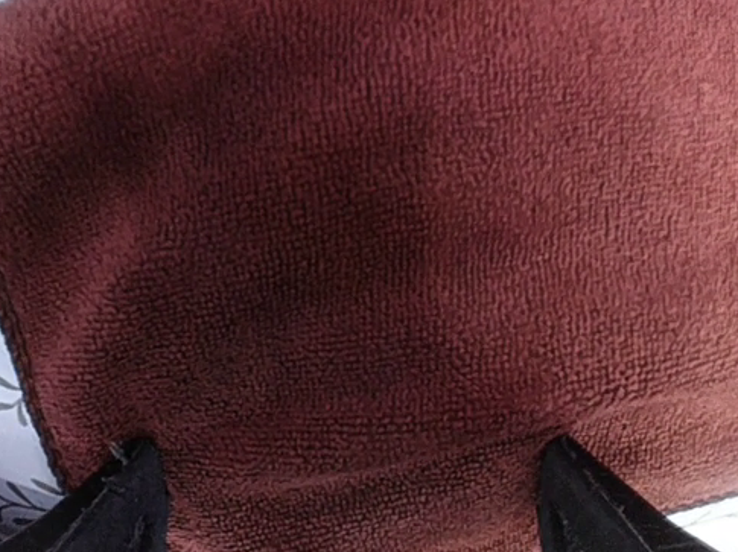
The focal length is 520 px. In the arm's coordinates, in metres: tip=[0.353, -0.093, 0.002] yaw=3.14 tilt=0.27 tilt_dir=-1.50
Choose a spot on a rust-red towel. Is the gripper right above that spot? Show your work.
Rust-red towel: at (352, 193)
Where the gripper would land: (351, 470)
Gap right in the picture ≈ 0.000 m
Gap up in the picture ≈ 0.056 m
Picture right, in the arm's axes = (cos(yaw), sin(yaw)) = (cos(3.14), sin(3.14)) = (-1.000, 0.002)
Picture up, in the arm's axes = (-sin(yaw), cos(yaw)) = (-0.002, -1.000)
Move = gap right × picture right + gap up × picture up = 0.000 × (-1.000, 0.002) + 0.056 × (-0.002, -1.000) = (0.000, -0.056) m
New position = tip + move = (0.353, -0.093) + (0.000, -0.056) = (0.353, -0.149) m
Length of the move = √(0.000² + (-0.056)²) = 0.056 m
Lined up (within 0.02 m)? 0.056 ≥ 0.02, so no
